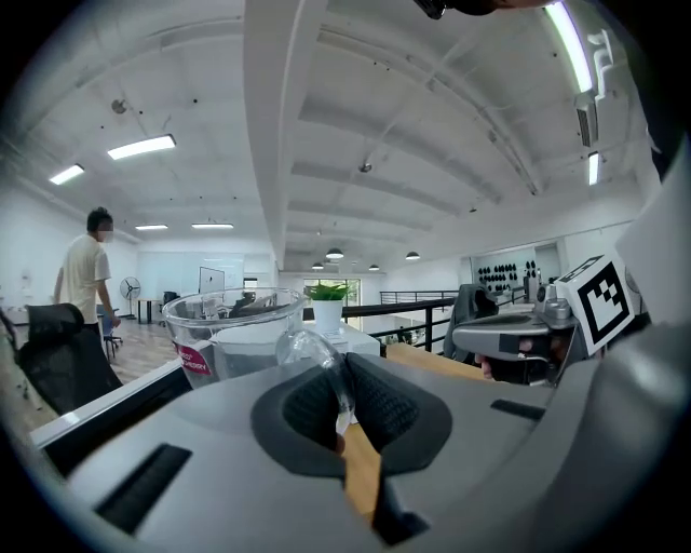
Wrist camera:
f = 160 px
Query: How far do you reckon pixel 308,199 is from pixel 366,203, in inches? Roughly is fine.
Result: 67 inches
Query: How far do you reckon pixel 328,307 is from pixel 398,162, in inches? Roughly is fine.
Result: 146 inches
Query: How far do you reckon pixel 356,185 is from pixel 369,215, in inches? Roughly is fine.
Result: 59 inches
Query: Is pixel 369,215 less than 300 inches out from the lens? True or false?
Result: True
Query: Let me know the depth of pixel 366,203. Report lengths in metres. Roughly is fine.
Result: 4.60 metres
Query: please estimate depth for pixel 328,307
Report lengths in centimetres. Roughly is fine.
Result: 53 centimetres
